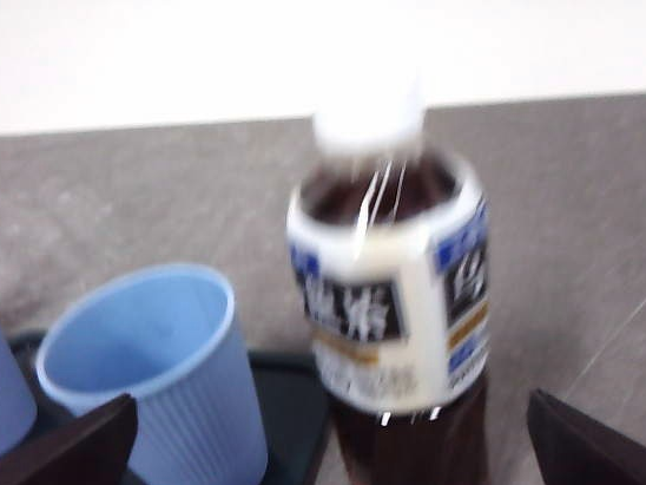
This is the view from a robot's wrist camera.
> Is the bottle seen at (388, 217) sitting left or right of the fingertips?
right
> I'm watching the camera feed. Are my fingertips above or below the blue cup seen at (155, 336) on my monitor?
below
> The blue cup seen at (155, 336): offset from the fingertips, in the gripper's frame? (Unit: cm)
left 8.6, down 4.7, forward 12.8
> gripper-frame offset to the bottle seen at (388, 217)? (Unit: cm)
right 1.4, up 3.7, forward 3.5
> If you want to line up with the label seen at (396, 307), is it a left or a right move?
right
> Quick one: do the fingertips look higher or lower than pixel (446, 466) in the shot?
higher
